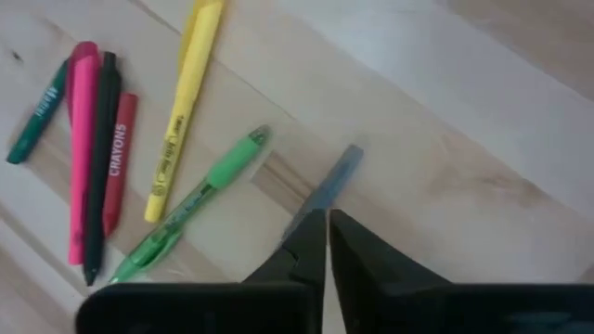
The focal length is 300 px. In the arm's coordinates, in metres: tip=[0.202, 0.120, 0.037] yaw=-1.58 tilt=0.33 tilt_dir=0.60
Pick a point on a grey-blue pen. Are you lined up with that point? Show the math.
Grey-blue pen: pixel (327, 188)
Spot straight below the gripper: (337, 194)
Error right in the picture ≈ -0.005 m
Error up in the picture ≈ 0.003 m
Picture right, in the arm's axes = (cos(yaw), sin(yaw)) = (cos(-1.58), sin(-1.58)) = (-0.009, -1.000)
Picture up, in the arm's axes = (-sin(yaw), cos(yaw)) = (1.000, -0.009)
Move = error right × picture right + error up × picture up = -0.005 × (-0.009, -1.000) + 0.003 × (1.000, -0.009) = (0.003, 0.005) m
Target = tip + move = (0.202, 0.120) + (0.003, 0.005) = (0.205, 0.125) m
Length of the move = √(0.003² + 0.005²) = 0.006 m
Lined up (within 0.02 m)? 0.006 < 0.02, so yes
